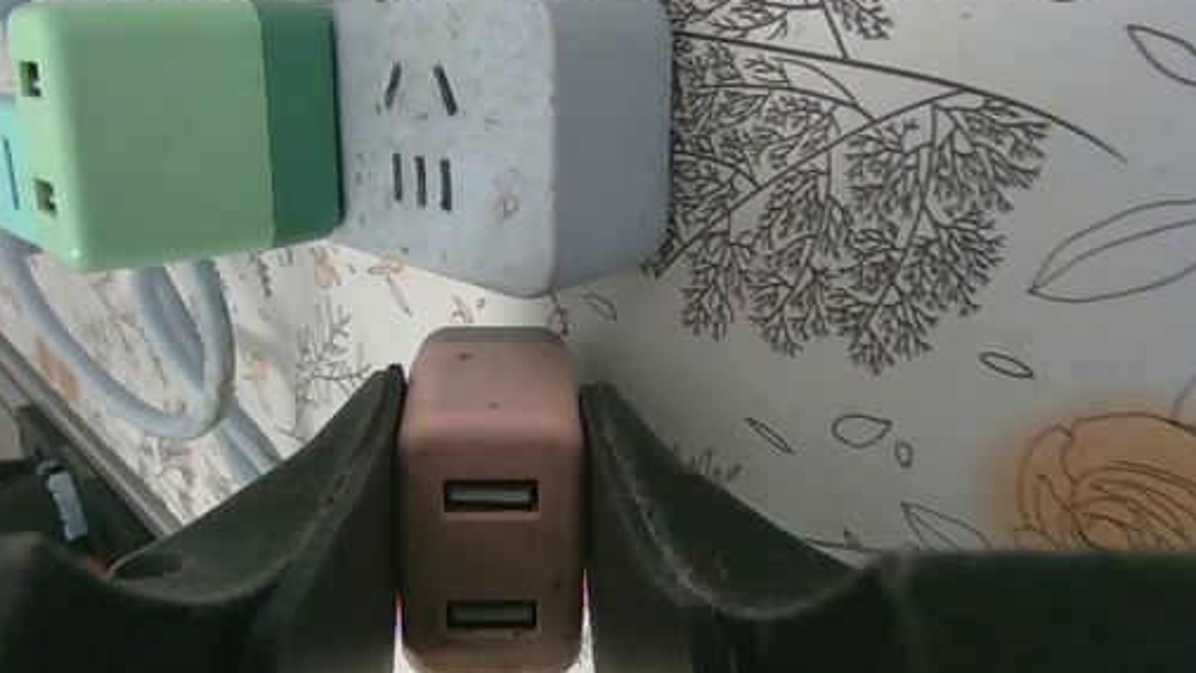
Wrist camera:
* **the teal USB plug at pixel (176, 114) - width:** 4.7 cm
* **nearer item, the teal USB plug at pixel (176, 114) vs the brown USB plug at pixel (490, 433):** the brown USB plug
